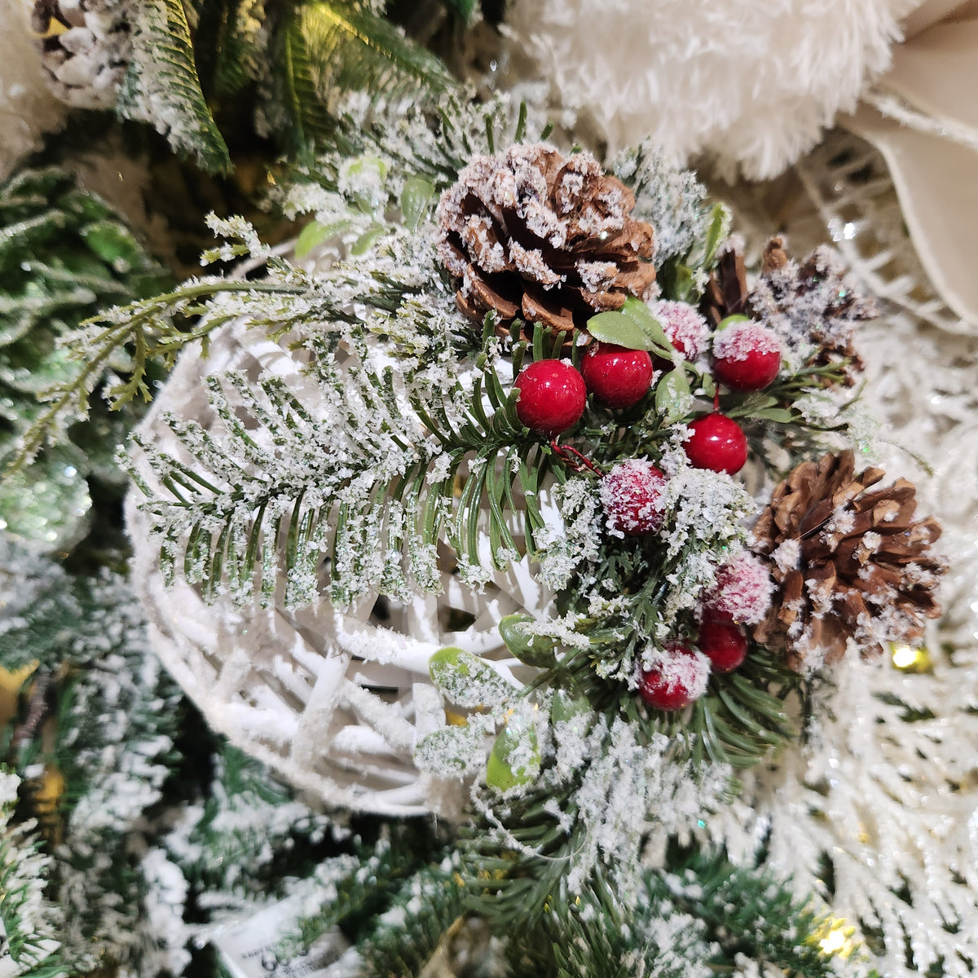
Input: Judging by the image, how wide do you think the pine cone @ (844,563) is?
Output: 1.5 inches
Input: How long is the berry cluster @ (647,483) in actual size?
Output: 2.8 inches
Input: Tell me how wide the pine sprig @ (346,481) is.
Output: 1.8 inches
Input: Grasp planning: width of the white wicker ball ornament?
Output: 4.0 inches
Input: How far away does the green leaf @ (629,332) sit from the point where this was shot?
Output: 6.4 inches
